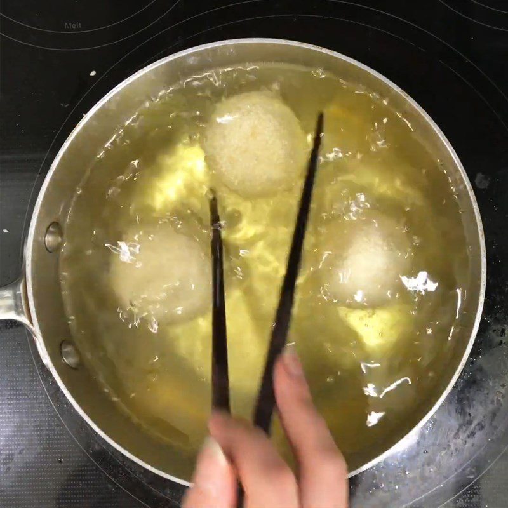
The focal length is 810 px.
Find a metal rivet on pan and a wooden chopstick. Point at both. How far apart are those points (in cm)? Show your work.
Metal rivet on pan: pixel (53, 237), depth ≈ 35.6 cm
Wooden chopstick: pixel (286, 291), depth ≈ 35.3 cm
Gap in the image plane ≈ 10.5 cm
Depth gap = 35.6 - 35.3 = 0.3 cm
Total distance = sqrt(gap in the image plane^2 + depth gap^2) = sqrt(10.5^2 + 0.3^2) = 10.5 cm
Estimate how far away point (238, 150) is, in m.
0.347
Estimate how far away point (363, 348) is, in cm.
35.4
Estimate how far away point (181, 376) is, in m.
0.357
